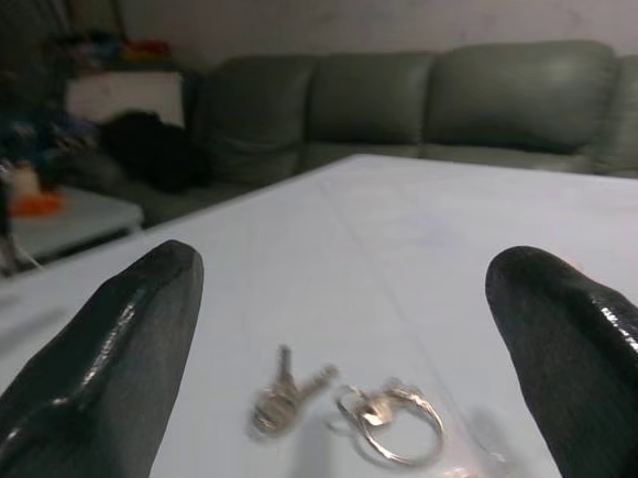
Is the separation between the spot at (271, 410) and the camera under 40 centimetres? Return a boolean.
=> true
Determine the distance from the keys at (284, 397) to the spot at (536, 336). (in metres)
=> 0.175 metres
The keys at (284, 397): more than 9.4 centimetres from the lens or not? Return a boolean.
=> true
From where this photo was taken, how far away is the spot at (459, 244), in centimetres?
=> 45.6 centimetres
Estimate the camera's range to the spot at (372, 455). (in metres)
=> 0.206 metres
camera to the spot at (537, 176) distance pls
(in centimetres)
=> 83.7 centimetres
